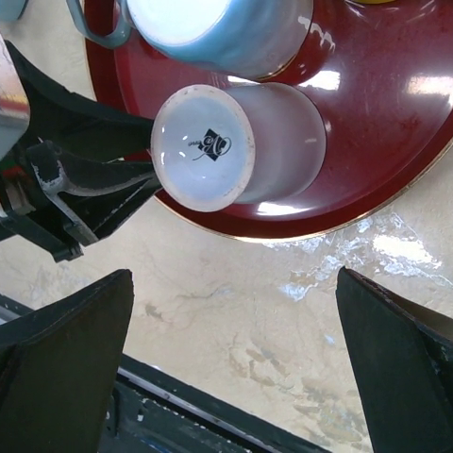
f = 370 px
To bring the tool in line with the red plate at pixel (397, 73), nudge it right.
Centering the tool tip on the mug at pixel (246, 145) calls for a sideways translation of 0.6 cm right.
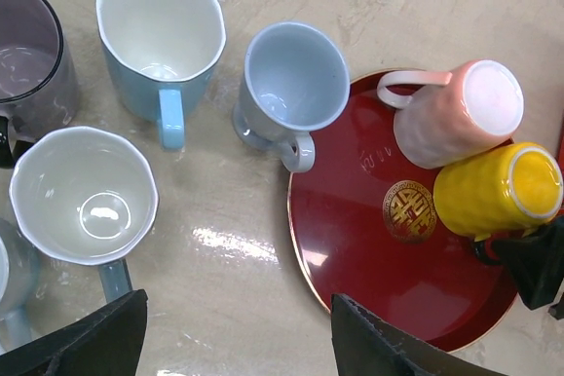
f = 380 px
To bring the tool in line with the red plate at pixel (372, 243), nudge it right.
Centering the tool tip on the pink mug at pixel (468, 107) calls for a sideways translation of 19.4 cm right.
